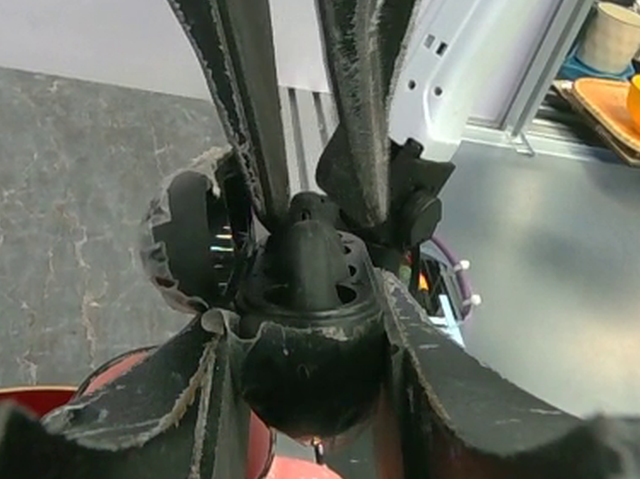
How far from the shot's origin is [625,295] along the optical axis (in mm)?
638

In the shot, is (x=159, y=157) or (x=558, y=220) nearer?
(x=159, y=157)

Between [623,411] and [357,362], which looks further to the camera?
[623,411]

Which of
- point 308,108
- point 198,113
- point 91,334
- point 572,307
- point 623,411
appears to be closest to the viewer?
point 91,334

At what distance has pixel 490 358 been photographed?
532 millimetres

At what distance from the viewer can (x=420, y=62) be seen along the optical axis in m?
0.427

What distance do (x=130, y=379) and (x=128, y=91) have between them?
646mm

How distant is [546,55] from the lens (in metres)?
0.767

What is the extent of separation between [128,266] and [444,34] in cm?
28.5

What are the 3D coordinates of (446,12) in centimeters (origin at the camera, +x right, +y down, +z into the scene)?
(8.0, -14.4, 41.5)

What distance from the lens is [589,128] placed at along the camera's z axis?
35.22 inches

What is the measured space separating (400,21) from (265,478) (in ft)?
0.649

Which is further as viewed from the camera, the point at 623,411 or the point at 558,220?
the point at 558,220

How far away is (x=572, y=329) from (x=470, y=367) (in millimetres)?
529

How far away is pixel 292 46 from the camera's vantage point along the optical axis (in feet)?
2.450

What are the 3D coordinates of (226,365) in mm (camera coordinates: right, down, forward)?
(-13, 18, 97)

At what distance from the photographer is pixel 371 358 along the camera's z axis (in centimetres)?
11.4

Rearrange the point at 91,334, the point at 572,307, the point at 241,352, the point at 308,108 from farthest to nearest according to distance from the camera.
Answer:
the point at 308,108 → the point at 572,307 → the point at 91,334 → the point at 241,352

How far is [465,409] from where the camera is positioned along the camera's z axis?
0.079 metres

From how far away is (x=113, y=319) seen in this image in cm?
46.8

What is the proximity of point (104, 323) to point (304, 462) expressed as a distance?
0.223m

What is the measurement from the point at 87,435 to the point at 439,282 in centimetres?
53.2

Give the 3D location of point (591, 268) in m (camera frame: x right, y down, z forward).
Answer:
(0.267, 0.028, 0.658)
